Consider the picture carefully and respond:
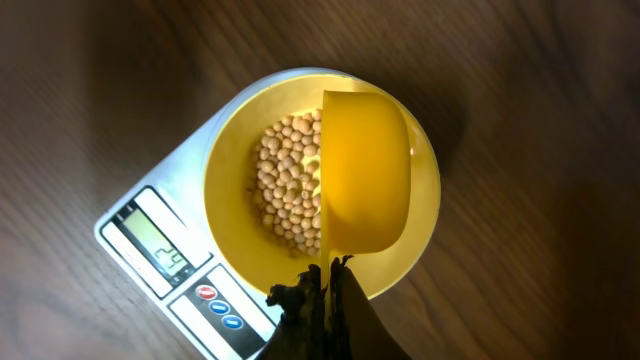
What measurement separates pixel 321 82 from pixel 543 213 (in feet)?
0.69

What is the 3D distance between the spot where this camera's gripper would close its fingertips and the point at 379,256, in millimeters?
100

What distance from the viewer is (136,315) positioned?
25.0cm

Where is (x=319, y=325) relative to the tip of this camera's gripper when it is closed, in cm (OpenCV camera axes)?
(0.1, -0.4, -2.7)

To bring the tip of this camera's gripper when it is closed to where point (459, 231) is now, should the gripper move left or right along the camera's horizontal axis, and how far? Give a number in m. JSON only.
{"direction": "right", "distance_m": 0.111}

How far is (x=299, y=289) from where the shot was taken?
0.08 metres

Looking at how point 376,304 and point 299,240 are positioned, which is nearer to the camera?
point 299,240

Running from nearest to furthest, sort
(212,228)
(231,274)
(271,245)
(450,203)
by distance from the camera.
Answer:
1. (212,228)
2. (271,245)
3. (231,274)
4. (450,203)

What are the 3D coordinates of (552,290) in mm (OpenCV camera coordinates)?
(189, 90, 257)

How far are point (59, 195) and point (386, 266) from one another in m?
0.24

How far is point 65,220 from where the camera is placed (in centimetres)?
24.3

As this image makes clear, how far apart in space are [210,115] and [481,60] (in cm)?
20.6

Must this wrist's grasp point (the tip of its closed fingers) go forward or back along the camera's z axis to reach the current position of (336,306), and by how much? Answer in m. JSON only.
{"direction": "back", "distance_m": 0.022}

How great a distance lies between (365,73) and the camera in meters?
0.24

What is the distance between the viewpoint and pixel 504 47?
241 mm

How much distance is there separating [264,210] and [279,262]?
3.2cm

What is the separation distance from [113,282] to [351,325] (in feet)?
0.83

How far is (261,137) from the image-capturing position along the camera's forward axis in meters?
0.19

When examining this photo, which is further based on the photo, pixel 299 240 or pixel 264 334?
pixel 264 334

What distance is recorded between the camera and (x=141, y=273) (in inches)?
9.14

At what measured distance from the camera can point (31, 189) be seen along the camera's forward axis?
0.24 meters

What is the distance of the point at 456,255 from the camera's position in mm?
253

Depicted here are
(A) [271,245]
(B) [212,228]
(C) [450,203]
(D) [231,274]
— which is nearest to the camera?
(B) [212,228]

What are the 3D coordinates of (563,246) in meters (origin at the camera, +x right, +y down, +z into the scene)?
(0.196, 0.054, 0.255)

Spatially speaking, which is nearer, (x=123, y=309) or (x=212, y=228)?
(x=212, y=228)

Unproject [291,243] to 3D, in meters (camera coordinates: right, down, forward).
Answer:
(-0.016, 0.041, 0.202)

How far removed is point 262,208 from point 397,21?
0.17m
